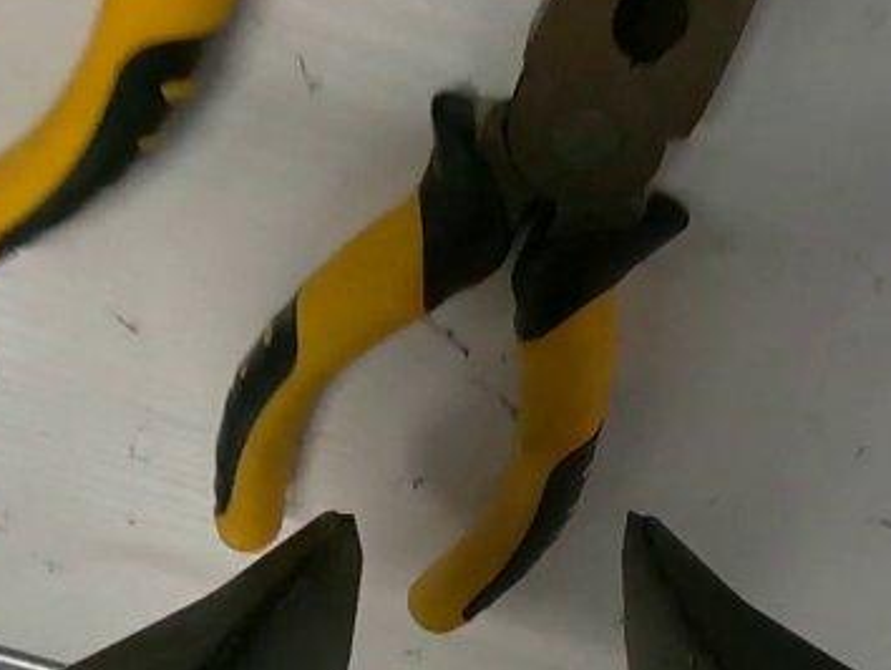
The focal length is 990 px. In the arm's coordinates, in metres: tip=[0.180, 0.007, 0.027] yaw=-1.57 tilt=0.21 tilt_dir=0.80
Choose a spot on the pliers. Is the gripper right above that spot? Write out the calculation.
Pliers: pixel (542, 170)
Going straight down, the gripper lands at: (499, 485)
Gap right in the picture ≈ 0.006 m
Gap up in the picture ≈ 0.055 m
Picture right, in the arm's axes = (cos(yaw), sin(yaw)) = (cos(-1.57), sin(-1.57)) = (0.001, -1.000)
Picture up, in the arm's axes = (-sin(yaw), cos(yaw)) = (1.000, 0.001)
Move = gap right × picture right + gap up × picture up = 0.006 × (0.001, -1.000) + 0.055 × (1.000, 0.001) = (0.055, -0.006) m
New position = tip + move = (0.180, 0.007) + (0.055, -0.006) = (0.235, 0.001) m
Length of the move = √(0.055² + (-0.006)²) = 0.055 m
Lined up (within 0.02 m)? 0.055 ≥ 0.02, so no
